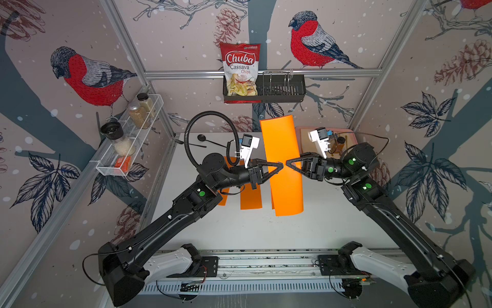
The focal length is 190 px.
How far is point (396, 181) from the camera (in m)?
0.884
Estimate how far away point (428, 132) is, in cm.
72.1
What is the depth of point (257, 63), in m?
0.861
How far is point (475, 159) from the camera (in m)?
0.655
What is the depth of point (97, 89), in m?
0.704
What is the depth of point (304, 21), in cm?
80.9
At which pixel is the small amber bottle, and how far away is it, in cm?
(340, 140), 107.7 cm
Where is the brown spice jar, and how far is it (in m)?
(138, 115), 0.763 m
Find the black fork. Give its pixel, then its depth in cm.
(179, 141), 120.0 cm
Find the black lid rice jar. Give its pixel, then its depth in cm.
(113, 130), 65.0 cm
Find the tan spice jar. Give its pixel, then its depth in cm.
(145, 102), 81.5 cm
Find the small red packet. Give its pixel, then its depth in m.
(124, 164), 0.667 m
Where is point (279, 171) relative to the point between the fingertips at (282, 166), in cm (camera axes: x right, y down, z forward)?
-0.9, 1.3, 0.3
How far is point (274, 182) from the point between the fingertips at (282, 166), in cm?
5.4
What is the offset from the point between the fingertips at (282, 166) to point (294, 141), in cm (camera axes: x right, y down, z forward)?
3.2, -7.6, -1.8
